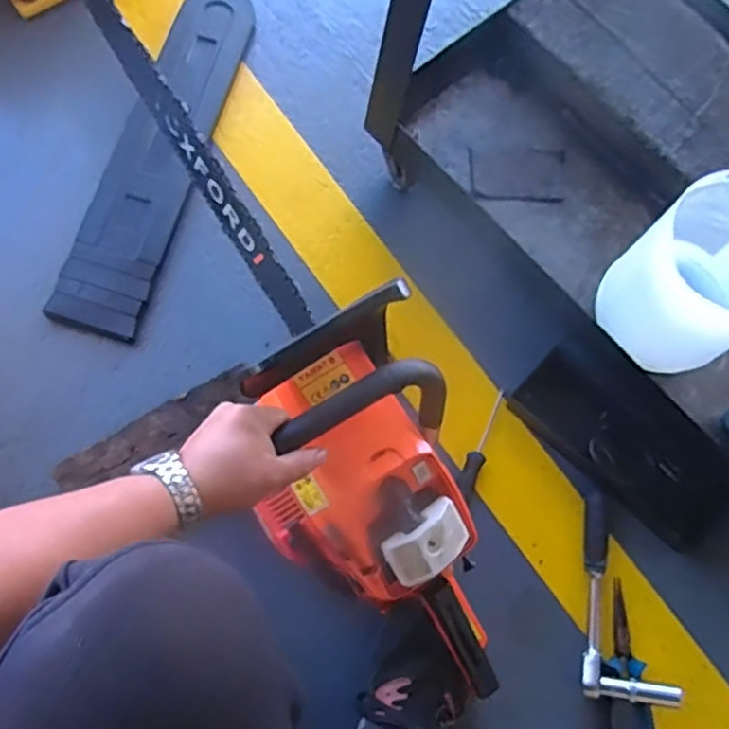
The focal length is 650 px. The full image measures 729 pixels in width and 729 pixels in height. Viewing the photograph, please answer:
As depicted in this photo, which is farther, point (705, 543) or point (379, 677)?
point (705, 543)

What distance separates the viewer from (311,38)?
1041 millimetres

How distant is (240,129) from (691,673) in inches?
35.78

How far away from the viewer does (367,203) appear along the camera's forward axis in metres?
0.99

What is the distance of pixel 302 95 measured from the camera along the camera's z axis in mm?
1008

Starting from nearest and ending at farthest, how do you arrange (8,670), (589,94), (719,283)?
(8,670) → (719,283) → (589,94)

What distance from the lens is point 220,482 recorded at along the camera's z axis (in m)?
0.48

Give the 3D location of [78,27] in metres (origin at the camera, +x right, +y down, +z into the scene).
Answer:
(-0.428, -0.487, 1.010)

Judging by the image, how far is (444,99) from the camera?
0.95 metres

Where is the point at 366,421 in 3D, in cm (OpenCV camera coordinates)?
(0.0, 5.7, 61.6)

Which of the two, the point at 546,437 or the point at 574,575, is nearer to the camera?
the point at 574,575

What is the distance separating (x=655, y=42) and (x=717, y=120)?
0.431 ft

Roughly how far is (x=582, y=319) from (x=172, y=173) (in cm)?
56.4

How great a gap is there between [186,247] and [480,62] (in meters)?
0.45

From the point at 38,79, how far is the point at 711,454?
1.04m

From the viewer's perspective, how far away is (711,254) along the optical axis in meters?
0.84

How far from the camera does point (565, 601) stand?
0.78m

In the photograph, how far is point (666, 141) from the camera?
0.92 m

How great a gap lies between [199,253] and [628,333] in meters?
0.53

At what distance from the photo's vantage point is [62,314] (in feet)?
2.72

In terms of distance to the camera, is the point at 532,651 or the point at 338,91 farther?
the point at 338,91

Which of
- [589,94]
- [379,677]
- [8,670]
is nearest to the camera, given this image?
[8,670]

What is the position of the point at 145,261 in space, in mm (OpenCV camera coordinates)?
(-295, -133, 872)
